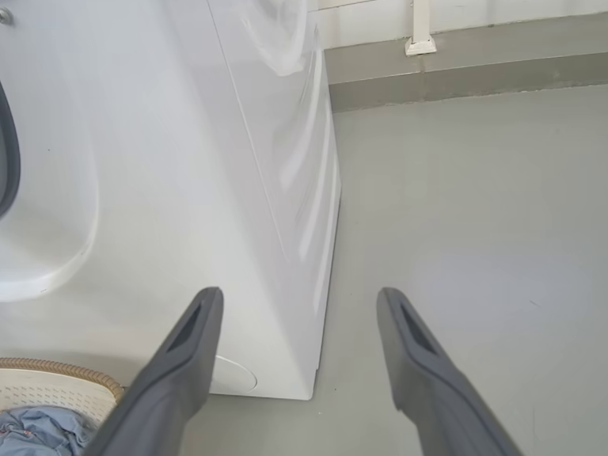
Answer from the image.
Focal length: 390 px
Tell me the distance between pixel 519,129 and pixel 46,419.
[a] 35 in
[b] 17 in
[a]

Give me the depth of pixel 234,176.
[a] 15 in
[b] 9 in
[b]

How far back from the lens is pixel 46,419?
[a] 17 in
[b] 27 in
[a]

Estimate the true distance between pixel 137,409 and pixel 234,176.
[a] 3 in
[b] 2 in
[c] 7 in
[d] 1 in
[c]

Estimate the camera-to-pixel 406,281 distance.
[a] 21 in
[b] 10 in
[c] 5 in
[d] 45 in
[a]

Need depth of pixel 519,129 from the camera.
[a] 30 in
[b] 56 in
[a]

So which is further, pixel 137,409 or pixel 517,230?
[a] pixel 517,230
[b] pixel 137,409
[a]

